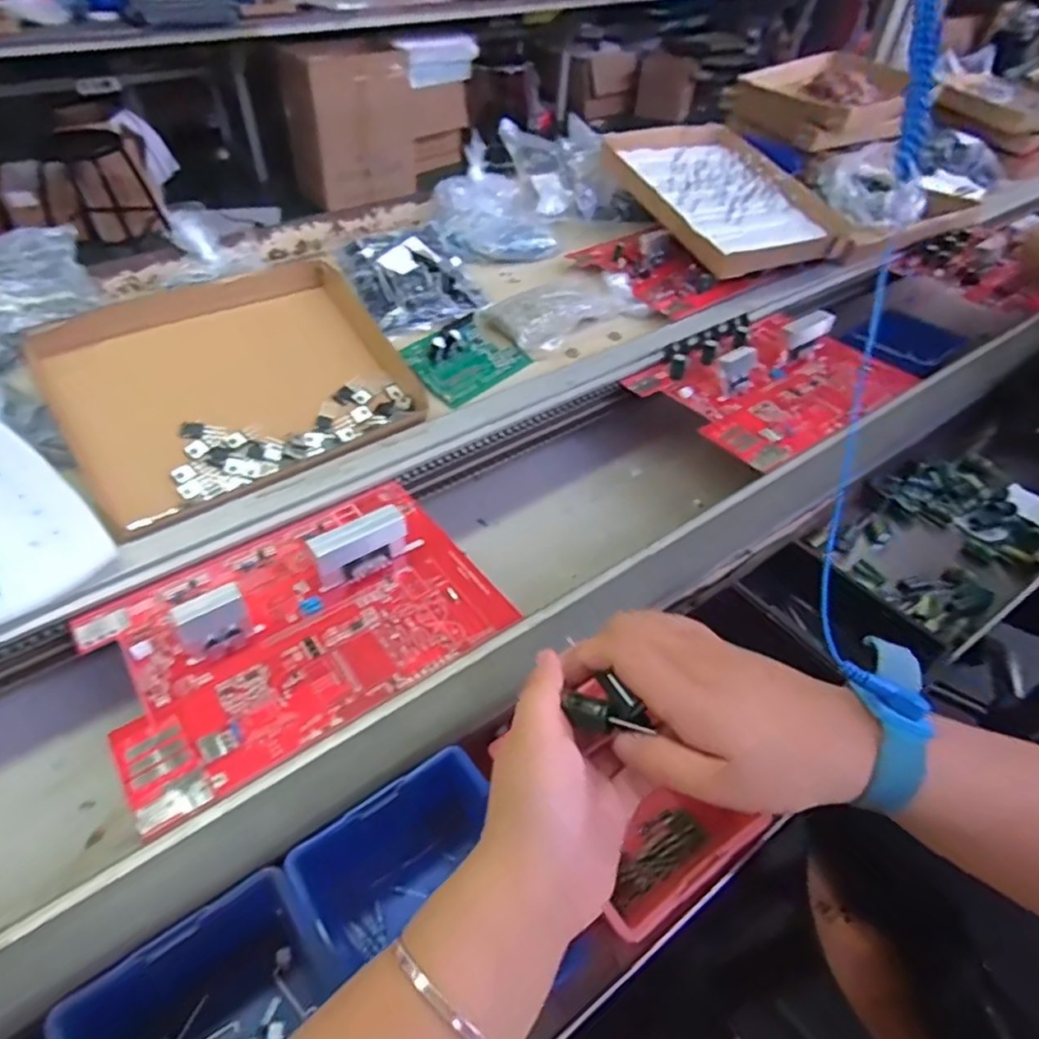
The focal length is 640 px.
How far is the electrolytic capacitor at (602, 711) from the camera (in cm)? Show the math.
Opposite edges: (563, 711), (655, 729)
True size ≈ 4.5 cm
Apparent size = √((655 − 563)² + (729 − 711)²) = 94 px
Depth = focal length × true size ÷ apparent size = 640 × 4.5 ÷ 94 = 30.6 cm
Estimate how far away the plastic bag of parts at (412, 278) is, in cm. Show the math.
Opposite edges: (378, 234), (441, 329)
True size ≈ 15.0 cm
Apparent size = √((441 − 378)² + (329 − 234)²) = 114 px
Depth = focal length × true size ÷ apparent size = 640 × 15.0 ÷ 114 = 84.2 cm
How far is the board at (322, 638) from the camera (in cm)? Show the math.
Opposite edges: (112, 759), (469, 557)
True size ≈ 30.6 cm
Apparent size = √((469 − 112)² + (759 − 557)²) = 410 px
Depth = focal length × true size ÷ apparent size = 640 × 30.6 ÷ 410 = 47.8 cm
